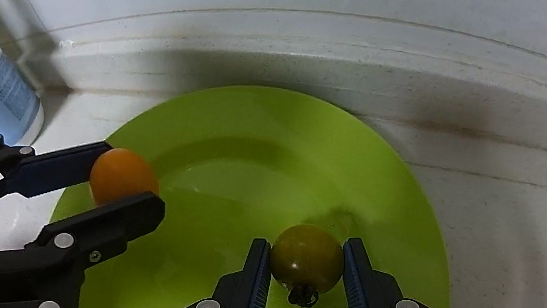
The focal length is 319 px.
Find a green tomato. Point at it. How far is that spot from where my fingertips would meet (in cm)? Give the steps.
Where the fingertips would meet: at (308, 249), depth ~ 12.9 cm
Green tomato: at (307, 264), depth ~ 10.9 cm
Ahead = object depth - fingertip depth = 10.9 - 12.9 = -2.0 cm
Right of the fingertips ~ 0.0 cm
Down from the fingertips ~ 0.0 cm
Total distance = sqrt(ahead**2 + right**2 + down**2) = sqrt((-2.0)**2 + 0.0**2 + 0.0**2) = 2.0 cm
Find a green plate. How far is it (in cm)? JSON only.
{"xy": [410, 179], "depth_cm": 14.9}
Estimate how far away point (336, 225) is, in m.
0.152
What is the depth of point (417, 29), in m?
0.150
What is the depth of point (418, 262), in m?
0.129
